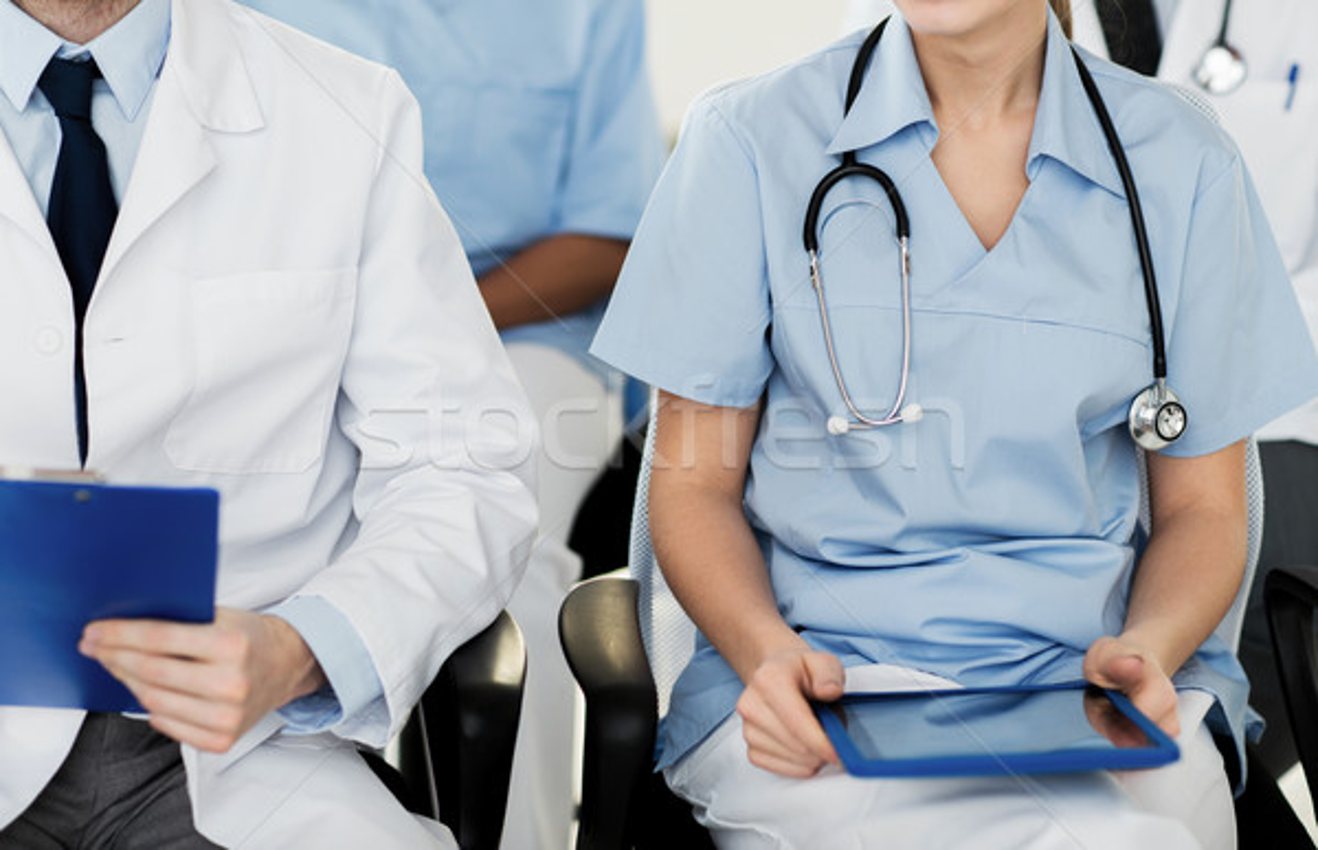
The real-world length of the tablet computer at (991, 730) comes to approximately 0.7 feet.
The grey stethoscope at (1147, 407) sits 5.6 feet from the camera.
